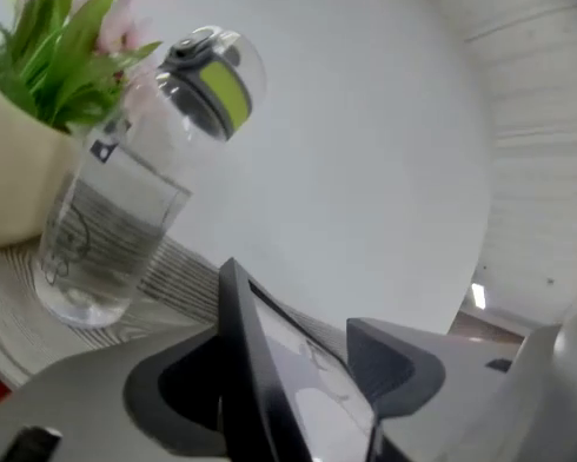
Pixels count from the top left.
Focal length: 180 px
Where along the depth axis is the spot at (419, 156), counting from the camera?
about 0.258 metres
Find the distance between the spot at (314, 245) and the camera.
about 0.203 metres
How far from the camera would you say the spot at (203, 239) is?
about 0.156 metres
